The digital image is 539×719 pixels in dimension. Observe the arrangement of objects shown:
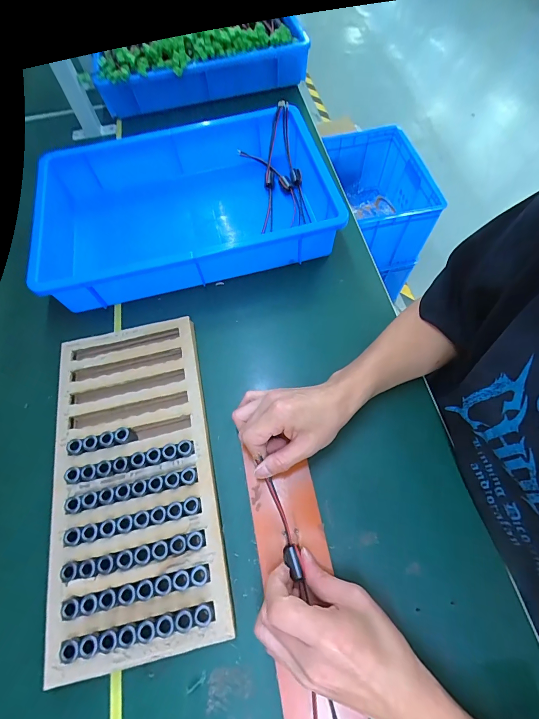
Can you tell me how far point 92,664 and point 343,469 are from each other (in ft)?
0.978

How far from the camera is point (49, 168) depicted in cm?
51.4

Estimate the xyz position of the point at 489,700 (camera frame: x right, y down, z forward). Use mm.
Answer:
(196, 302, 298)

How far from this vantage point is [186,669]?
1.041 feet

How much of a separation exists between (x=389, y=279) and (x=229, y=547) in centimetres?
102.0

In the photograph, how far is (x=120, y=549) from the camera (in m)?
0.341

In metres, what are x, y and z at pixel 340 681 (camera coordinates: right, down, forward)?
(0.052, 0.239, 0.250)

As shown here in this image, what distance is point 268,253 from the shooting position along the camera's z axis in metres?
0.471

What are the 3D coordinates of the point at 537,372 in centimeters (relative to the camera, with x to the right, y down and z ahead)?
(20.3, 1.0, 25.5)

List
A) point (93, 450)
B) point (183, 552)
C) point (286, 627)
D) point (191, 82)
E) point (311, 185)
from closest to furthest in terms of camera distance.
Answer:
point (286, 627), point (183, 552), point (93, 450), point (311, 185), point (191, 82)

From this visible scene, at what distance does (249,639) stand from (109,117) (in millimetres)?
846

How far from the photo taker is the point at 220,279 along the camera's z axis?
1.639 feet

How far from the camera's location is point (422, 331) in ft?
1.269

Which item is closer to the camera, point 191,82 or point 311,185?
point 311,185

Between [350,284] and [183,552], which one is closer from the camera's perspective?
[183,552]

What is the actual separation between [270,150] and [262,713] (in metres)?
0.708

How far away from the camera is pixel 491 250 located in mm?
321

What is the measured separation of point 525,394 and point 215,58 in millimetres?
692

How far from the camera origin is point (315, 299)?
1.661 feet

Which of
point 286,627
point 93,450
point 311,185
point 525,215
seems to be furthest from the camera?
point 311,185

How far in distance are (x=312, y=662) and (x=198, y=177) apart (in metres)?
0.648

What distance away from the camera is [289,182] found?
21.54 inches

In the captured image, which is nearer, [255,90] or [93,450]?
[93,450]
